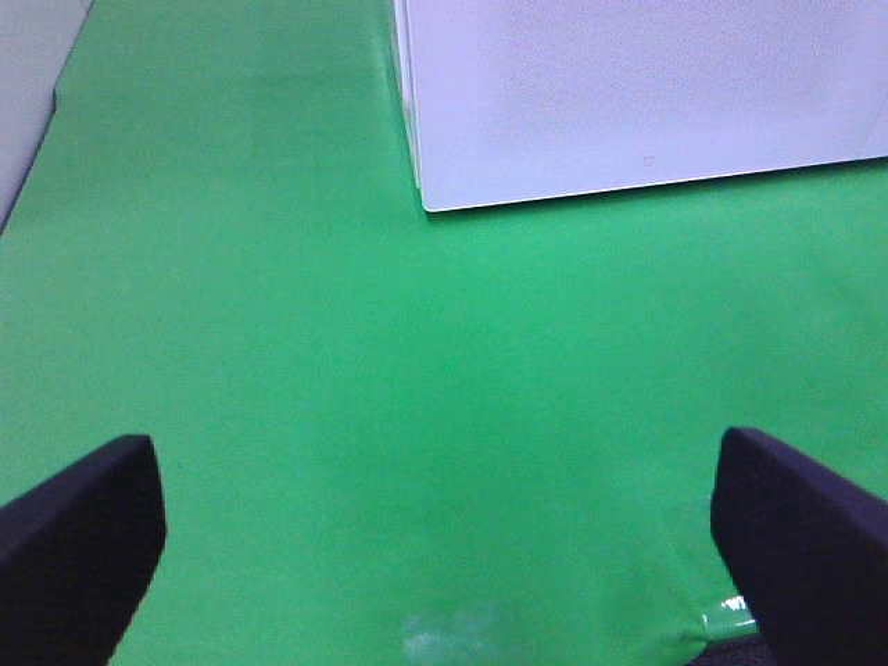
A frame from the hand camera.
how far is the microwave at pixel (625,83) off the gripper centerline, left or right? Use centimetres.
That's 12.6 centimetres to the right.
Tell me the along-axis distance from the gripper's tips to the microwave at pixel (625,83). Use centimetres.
37.1 centimetres.
